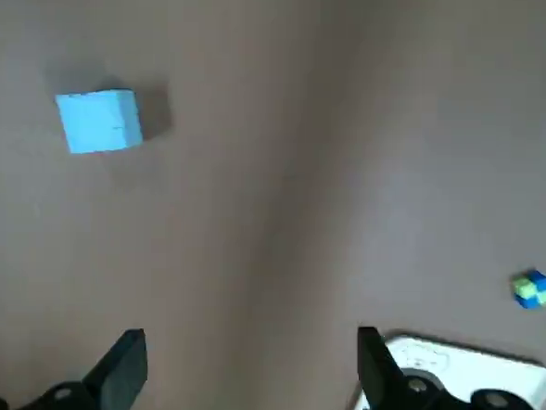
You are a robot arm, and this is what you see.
What's the z-distance of the spot at pixel (220,7) from the camera (millimetres)? Number only.
393
Where along the depth axis is the blue foam block at (99,120), counting from the camera (millimetres)? Number only.
371
Which has the larger distance to the camera, the spot at pixel (487,75) or the spot at pixel (72,100)?
spot at pixel (487,75)
What depth would a depth sensor at the camera report for the spot at pixel (456,150) (millimetres)? Number only.
461
